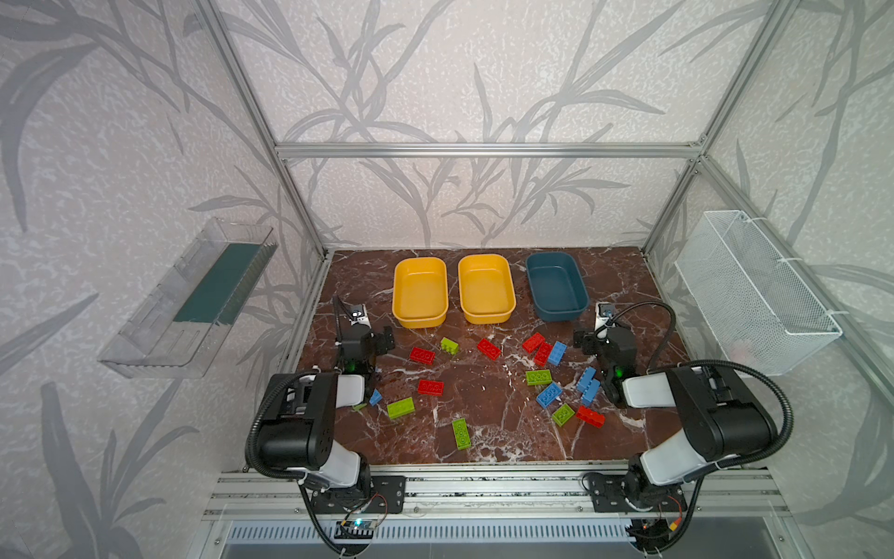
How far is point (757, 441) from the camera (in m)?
0.454
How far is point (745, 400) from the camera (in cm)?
48.0
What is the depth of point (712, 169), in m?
0.918
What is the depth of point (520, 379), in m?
0.924
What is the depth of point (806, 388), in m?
0.693
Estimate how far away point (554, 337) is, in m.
1.007
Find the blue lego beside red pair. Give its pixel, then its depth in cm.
(559, 348), 96.4 cm
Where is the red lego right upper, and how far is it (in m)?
(531, 344), 0.978 m
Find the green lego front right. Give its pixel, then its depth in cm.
(565, 413), 85.1 cm
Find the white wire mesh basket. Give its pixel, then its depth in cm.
(767, 317), 63.5 cm
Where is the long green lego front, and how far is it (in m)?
(462, 432), 0.818 m
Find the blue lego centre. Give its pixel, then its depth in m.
(549, 394), 0.883 m
